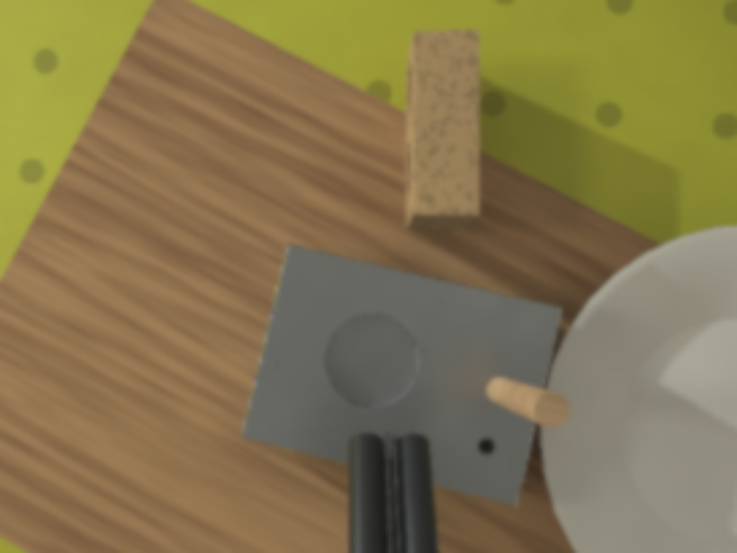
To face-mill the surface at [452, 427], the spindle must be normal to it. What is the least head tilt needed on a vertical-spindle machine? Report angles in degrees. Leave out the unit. 0
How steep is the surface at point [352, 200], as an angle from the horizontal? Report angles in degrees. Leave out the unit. 0
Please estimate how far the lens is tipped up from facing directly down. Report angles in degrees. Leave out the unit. 5
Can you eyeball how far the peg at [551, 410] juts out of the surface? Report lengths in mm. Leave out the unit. 68
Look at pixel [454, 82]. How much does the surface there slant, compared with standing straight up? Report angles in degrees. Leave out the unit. 90
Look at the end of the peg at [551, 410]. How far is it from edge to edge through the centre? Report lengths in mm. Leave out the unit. 8
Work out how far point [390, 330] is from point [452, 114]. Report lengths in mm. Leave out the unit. 74
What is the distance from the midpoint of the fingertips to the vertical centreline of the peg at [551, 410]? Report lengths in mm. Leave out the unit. 40
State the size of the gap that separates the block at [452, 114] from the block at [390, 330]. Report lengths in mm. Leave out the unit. 19
